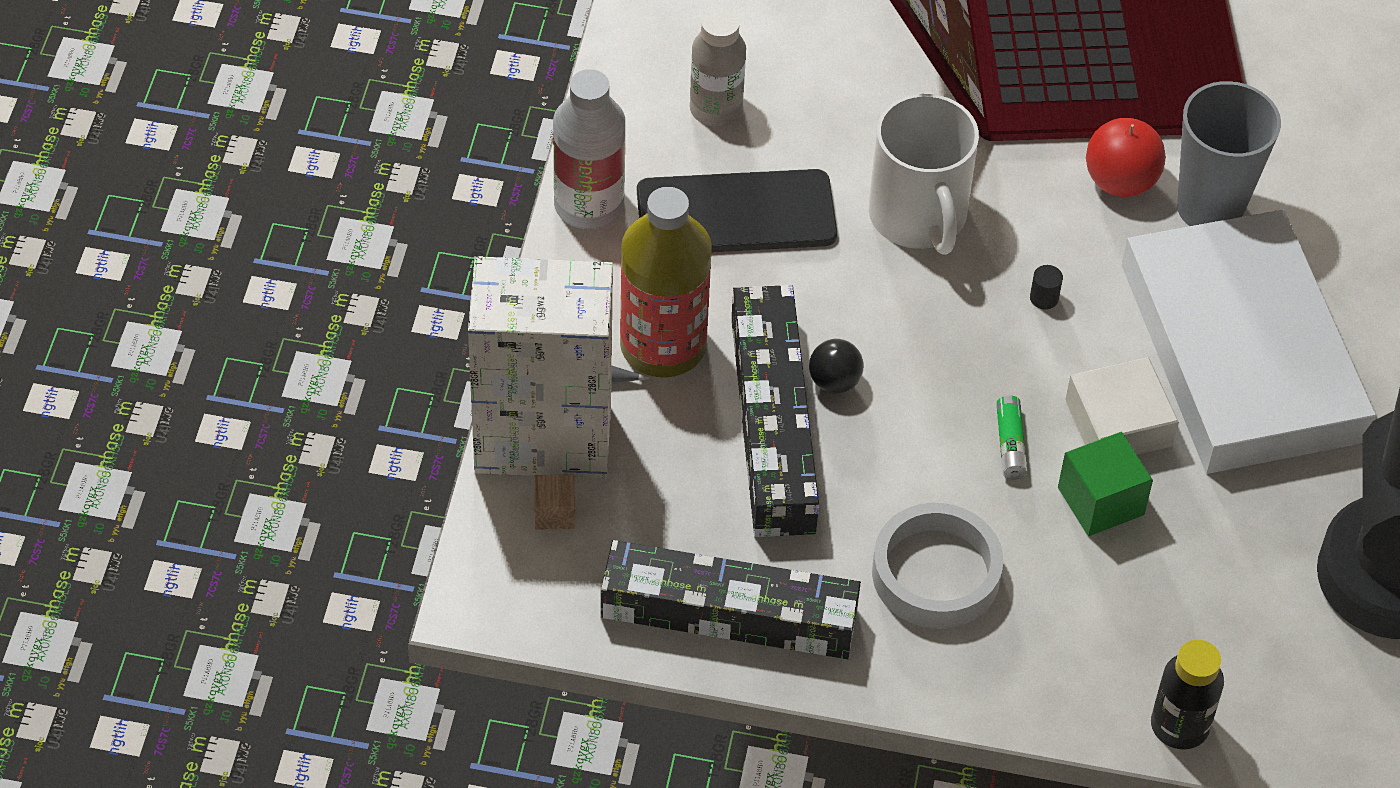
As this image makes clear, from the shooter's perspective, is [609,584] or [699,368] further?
[699,368]

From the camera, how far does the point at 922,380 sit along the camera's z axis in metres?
2.57

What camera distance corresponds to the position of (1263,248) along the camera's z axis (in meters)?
2.61

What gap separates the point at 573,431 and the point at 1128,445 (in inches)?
16.13

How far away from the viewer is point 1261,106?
2.61 metres

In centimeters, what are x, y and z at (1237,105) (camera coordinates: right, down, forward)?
(41.9, -22.5, 262.3)

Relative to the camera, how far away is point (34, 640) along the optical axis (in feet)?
11.24

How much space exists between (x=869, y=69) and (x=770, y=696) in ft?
1.97

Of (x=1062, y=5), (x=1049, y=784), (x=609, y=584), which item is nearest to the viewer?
(x=609, y=584)

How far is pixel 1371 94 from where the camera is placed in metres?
2.75

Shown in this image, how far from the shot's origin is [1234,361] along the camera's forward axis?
254.5 centimetres

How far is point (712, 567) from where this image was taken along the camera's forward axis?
2.42 metres

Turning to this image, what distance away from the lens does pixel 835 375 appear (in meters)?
2.53

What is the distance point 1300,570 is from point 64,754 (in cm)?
140.3

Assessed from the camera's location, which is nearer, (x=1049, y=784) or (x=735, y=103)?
(x=735, y=103)

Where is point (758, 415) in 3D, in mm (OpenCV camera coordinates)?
(43, 16, 2496)

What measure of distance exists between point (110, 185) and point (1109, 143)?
1.50 m

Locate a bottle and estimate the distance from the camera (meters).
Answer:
[1188,696], 2.336 meters
